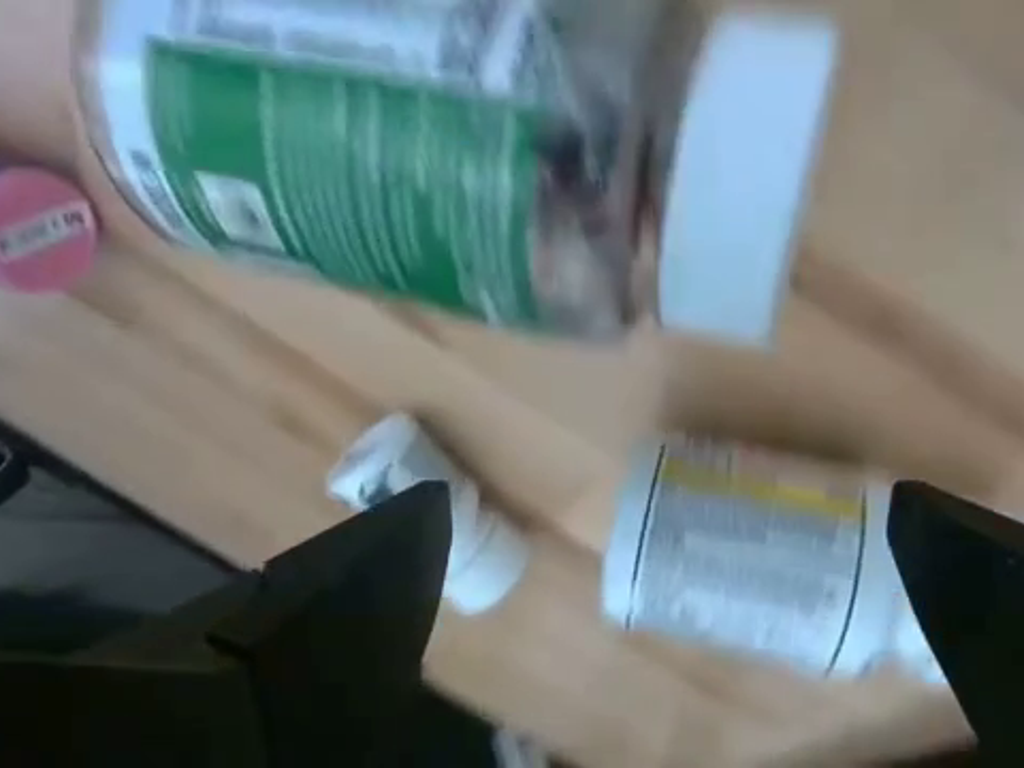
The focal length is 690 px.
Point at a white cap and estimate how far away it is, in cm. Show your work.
Location: (758, 99)
Endpoints: (676, 157), (807, 186)
Span in the image = √((807 − 676)² + (186 − 157)²) = 134 px
Real span ≈ 1.7 cm
Depth = focal length × real span / span in the image = 690 × 1.7 / 134 = 8.8 cm
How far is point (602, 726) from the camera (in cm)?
33.4
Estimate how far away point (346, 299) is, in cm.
21.0
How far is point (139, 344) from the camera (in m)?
0.27
